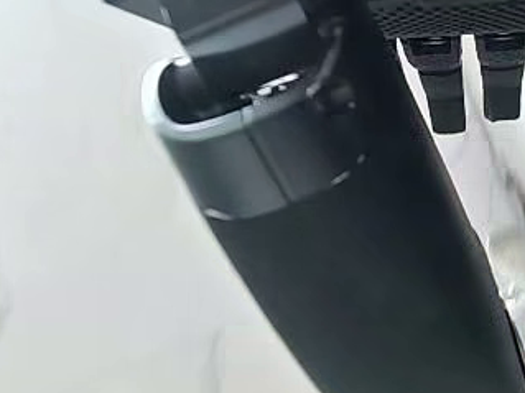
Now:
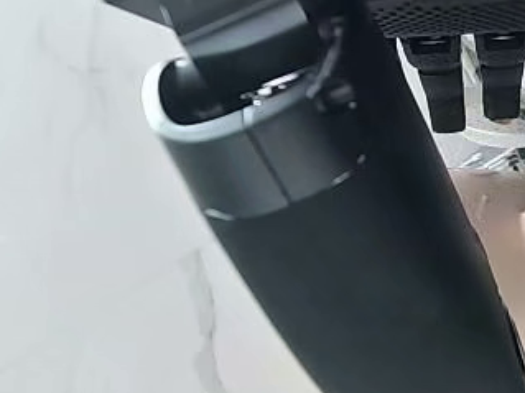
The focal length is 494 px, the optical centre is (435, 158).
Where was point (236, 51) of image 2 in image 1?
on the gripper
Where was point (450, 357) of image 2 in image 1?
on the gripper
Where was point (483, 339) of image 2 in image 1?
on the gripper
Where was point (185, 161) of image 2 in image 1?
on the gripper
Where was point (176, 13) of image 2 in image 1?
on the gripper
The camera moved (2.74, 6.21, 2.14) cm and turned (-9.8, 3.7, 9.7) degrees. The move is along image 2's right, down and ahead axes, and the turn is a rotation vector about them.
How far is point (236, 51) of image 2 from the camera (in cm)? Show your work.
Match in image 1: it moves with the camera, so can't triangulate
Depth by eye ≈ 5.7 cm
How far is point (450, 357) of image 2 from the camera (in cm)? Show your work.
Match in image 1: it moves with the camera, so can't triangulate
Depth by eye ≈ 8.0 cm
